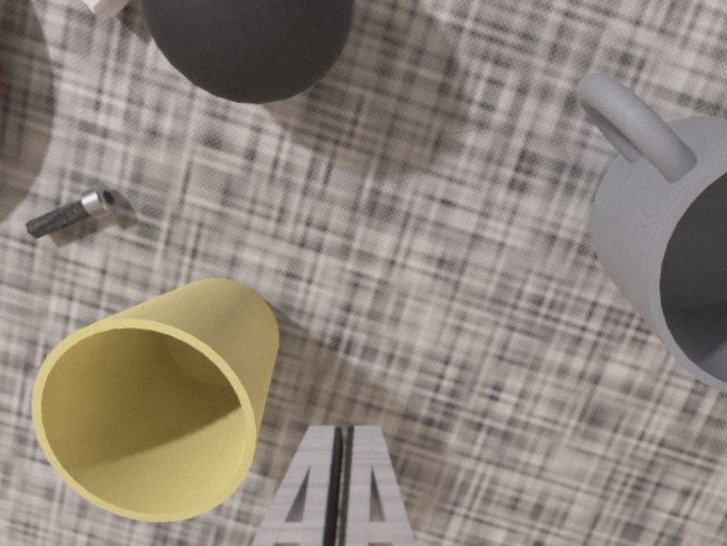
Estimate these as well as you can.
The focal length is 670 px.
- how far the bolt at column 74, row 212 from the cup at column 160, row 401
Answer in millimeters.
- approximately 81 mm
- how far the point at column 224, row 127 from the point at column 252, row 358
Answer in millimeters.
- approximately 93 mm
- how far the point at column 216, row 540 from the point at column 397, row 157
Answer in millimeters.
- approximately 199 mm
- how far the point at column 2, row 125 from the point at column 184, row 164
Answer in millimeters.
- approximately 73 mm
